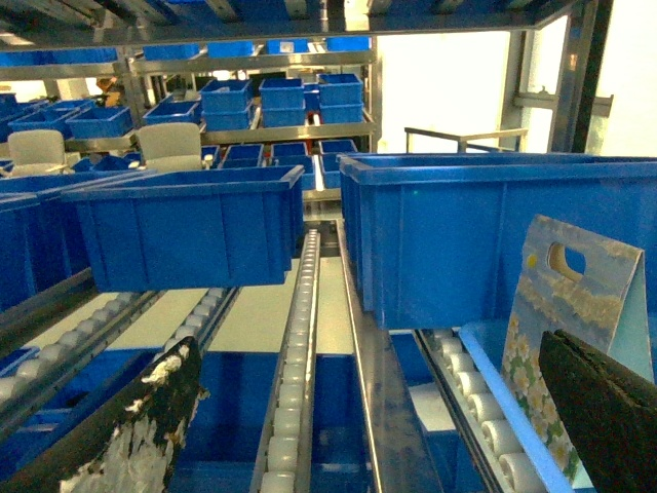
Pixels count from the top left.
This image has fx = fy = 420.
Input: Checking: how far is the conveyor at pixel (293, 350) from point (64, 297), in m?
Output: 0.420 m.
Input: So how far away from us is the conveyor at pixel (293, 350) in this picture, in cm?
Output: 46.4 cm.
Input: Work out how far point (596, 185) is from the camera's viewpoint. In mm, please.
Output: 405 mm.
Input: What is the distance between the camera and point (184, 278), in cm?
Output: 66.9 cm.
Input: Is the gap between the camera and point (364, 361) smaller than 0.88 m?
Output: Yes.
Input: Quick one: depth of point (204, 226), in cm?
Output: 64.2 cm.
